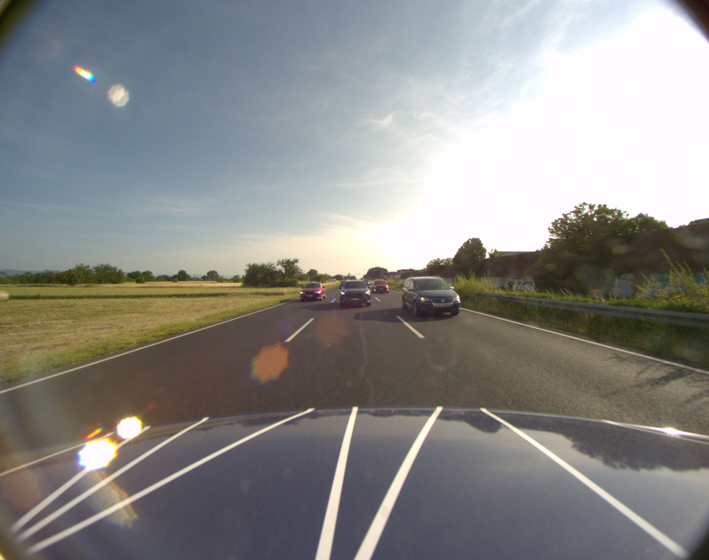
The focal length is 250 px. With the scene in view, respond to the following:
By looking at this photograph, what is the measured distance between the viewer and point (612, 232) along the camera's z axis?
2542 cm

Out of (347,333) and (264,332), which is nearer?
(347,333)

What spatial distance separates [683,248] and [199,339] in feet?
117

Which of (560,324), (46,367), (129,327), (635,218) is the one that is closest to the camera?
(46,367)

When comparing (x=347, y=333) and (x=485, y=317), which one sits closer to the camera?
(x=347, y=333)

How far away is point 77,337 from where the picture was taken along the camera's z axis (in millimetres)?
11143

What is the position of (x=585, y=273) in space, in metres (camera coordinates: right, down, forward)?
(25.13, -1.03, 27.22)

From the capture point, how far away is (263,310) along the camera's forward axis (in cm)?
1553

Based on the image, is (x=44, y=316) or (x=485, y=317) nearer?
(x=485, y=317)

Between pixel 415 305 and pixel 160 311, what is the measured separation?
70.1 ft

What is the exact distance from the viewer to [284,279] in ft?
235

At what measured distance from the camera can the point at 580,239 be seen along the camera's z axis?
27.0 meters

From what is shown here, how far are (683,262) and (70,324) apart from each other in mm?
44570

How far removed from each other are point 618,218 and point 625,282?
23.1ft

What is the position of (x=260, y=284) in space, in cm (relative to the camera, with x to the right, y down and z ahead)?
(-2795, 44, 7303)

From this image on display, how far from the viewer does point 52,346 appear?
367 inches

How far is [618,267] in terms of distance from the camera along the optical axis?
1001 inches

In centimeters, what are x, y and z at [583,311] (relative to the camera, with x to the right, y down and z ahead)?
(688, 86, 754)

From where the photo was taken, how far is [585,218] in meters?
29.4

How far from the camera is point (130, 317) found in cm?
1785

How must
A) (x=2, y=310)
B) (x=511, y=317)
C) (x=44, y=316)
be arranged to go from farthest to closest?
1. (x=2, y=310)
2. (x=44, y=316)
3. (x=511, y=317)

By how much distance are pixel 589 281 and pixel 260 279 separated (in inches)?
2764

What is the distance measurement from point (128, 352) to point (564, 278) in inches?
1498
